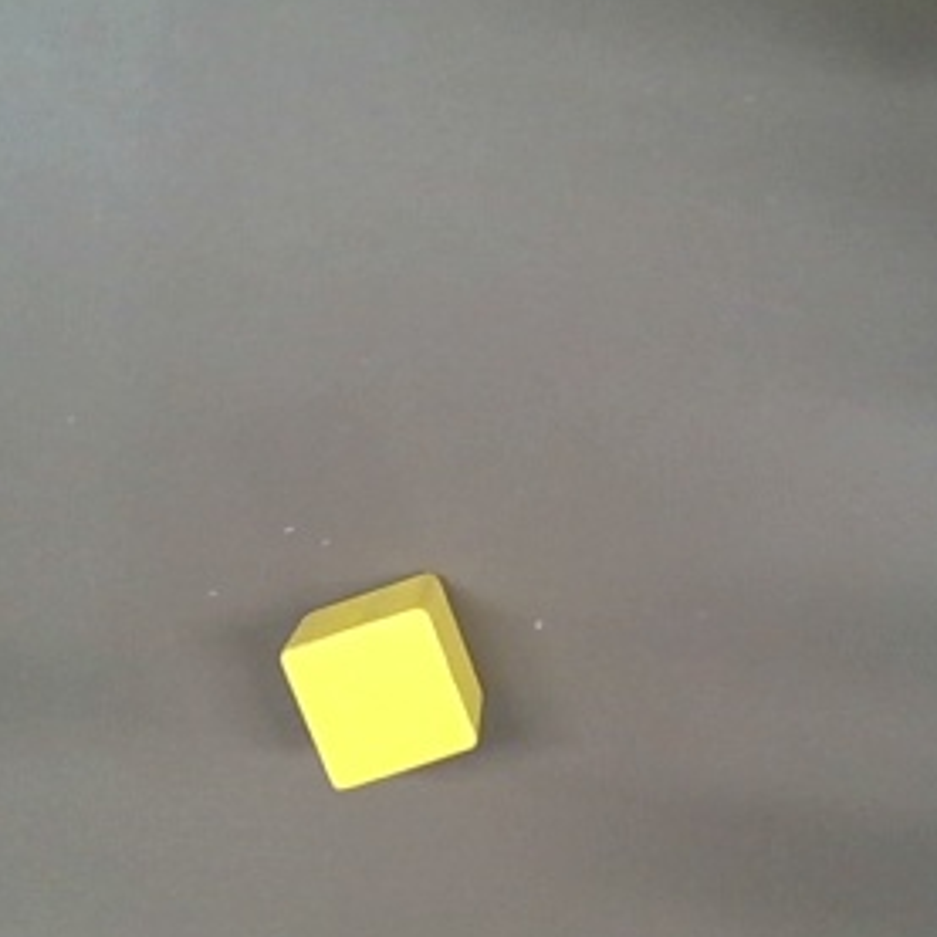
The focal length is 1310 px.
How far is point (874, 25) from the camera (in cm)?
40.1
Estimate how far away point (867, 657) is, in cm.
44.9
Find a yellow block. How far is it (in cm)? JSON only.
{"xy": [380, 668], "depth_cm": 40.1}
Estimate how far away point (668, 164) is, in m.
0.413
